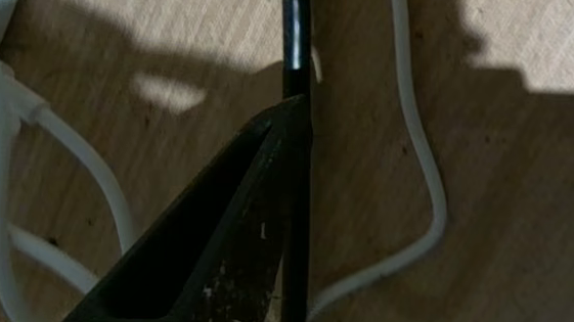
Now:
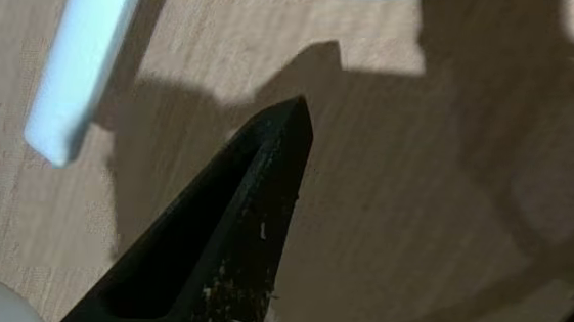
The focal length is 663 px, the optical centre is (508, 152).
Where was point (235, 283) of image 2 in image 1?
on the gripper
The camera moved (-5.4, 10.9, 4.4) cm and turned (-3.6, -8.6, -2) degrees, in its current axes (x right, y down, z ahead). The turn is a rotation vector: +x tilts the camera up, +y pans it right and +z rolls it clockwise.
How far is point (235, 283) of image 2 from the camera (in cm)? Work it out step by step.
Match in image 1: it moves with the camera, so can't triangulate
Estimated depth ≈ 8.5 cm
